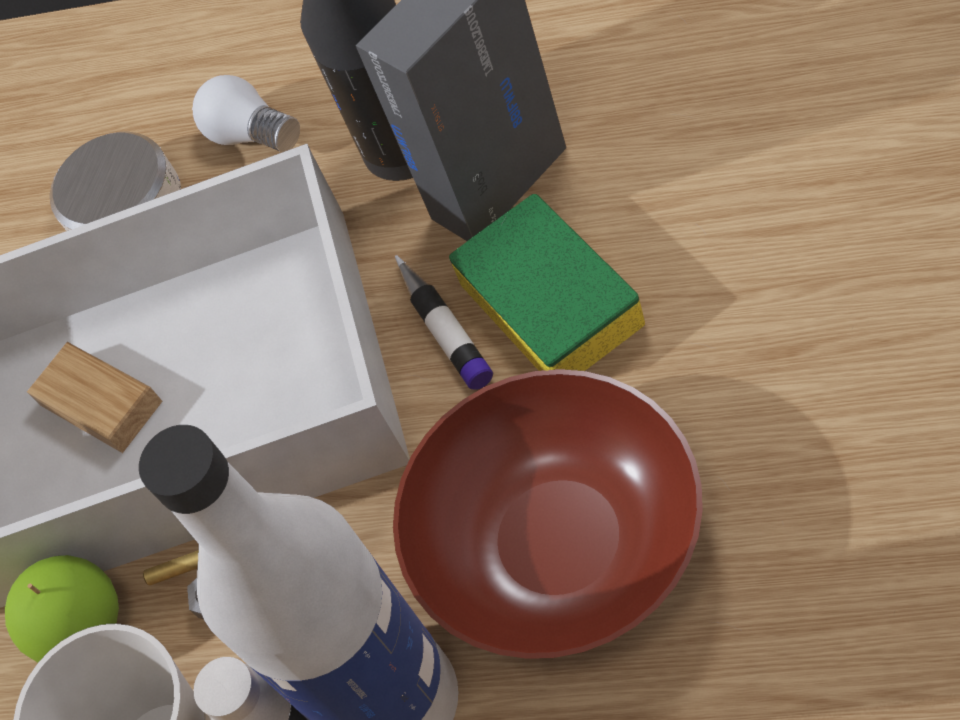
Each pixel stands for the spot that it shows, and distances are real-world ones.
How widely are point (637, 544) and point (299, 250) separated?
0.315 metres

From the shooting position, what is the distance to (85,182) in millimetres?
1013

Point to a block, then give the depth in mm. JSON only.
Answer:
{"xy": [95, 396], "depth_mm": 933}

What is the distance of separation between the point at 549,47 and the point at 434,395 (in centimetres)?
27.7

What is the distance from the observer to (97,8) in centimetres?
115.1

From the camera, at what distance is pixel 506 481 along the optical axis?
861 mm

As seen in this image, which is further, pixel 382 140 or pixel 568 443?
pixel 382 140

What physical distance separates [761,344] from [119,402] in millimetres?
396

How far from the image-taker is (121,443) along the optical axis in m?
0.927

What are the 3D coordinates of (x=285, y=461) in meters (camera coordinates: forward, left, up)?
(0.848, 0.111, -0.058)

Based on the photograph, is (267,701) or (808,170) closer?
(267,701)

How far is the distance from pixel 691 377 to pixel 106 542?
0.357 metres

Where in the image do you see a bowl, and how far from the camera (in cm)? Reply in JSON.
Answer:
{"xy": [547, 514], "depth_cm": 84.6}

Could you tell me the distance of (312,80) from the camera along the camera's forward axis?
106.2 cm

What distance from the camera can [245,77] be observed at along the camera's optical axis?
1078 millimetres

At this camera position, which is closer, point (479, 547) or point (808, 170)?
point (479, 547)

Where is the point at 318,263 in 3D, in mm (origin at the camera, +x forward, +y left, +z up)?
(974, 106, 63)

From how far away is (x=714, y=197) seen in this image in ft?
3.064

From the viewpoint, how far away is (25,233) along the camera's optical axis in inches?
41.34
